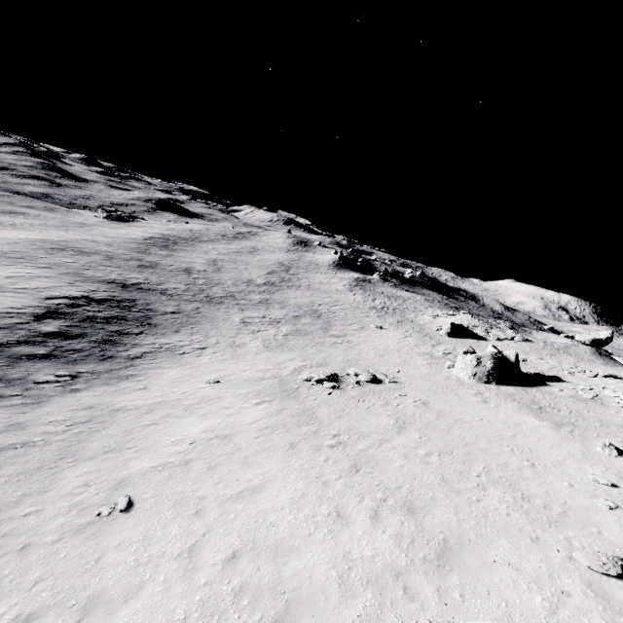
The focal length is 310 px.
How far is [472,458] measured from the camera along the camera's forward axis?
12.6 meters

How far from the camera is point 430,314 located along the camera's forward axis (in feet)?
185

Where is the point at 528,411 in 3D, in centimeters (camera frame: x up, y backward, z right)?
(-570, -1780, 1237)

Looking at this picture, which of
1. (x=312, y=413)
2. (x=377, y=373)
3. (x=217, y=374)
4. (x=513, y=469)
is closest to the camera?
(x=513, y=469)

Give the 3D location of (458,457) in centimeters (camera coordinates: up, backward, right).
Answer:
(-596, -1276, 604)

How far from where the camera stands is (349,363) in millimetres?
27562

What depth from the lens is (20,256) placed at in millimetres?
38531

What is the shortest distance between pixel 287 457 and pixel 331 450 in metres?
1.90

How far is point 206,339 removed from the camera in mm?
30891

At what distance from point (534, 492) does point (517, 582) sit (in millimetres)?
4389

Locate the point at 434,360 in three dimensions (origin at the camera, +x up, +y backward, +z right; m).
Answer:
(-4.84, -30.64, 12.11)

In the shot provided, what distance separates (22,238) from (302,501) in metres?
64.6

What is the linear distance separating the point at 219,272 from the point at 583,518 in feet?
209

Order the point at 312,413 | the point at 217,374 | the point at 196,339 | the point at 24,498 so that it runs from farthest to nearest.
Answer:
the point at 196,339 → the point at 217,374 → the point at 312,413 → the point at 24,498

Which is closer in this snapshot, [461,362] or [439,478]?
[439,478]

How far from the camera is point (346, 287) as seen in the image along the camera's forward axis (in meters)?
73.2

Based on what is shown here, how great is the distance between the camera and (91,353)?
21453 millimetres

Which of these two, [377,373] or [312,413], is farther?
[377,373]

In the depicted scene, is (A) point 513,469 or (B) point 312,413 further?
(B) point 312,413

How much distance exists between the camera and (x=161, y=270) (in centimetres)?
5419

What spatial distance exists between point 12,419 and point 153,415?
541 cm

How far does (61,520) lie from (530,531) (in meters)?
13.4

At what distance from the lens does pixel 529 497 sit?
1036 cm
